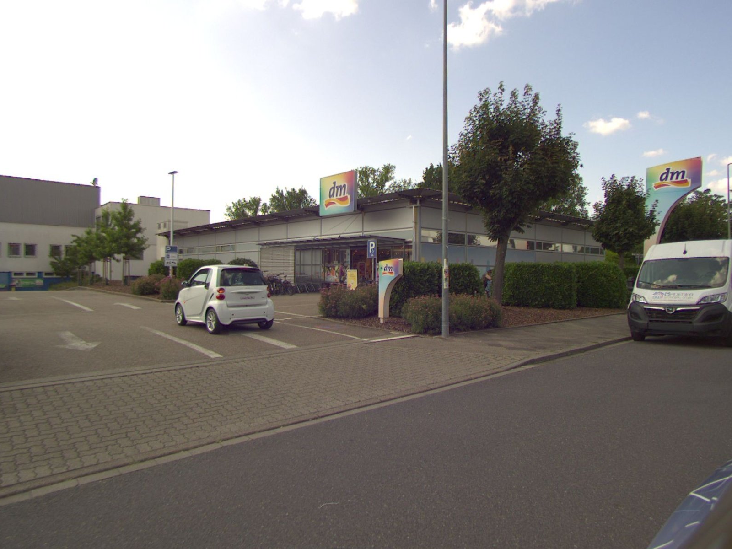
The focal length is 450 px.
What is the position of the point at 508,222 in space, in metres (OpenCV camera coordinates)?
(4.84, -1.73, 15.84)

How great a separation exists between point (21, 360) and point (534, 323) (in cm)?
1233

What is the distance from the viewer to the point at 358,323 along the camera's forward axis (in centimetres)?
1235

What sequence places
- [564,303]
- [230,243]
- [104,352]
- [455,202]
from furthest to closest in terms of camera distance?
1. [230,243]
2. [455,202]
3. [564,303]
4. [104,352]

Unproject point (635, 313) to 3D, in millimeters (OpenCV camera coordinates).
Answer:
(6512, 896, 11435)

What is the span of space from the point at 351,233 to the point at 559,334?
49.6ft

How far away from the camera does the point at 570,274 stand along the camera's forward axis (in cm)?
1861

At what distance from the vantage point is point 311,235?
27.9 meters

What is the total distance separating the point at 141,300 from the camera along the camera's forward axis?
20164 mm

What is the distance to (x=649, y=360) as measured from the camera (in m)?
8.56

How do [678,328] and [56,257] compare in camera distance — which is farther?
[56,257]

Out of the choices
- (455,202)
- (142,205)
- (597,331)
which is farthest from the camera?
(142,205)

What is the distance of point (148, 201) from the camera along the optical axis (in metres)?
59.0

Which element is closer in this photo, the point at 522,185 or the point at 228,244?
the point at 522,185

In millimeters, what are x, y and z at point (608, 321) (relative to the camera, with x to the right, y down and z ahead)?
(7681, 1432, 14948)

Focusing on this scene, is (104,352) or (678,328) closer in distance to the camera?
(104,352)

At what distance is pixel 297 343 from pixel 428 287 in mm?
5512

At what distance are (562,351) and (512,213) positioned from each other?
6.43 metres

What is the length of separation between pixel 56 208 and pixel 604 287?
57921mm

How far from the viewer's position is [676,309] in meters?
10.6

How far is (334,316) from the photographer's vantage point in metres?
13.6

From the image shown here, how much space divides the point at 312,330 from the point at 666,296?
8.25 m

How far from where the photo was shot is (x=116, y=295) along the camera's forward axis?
23.4 meters
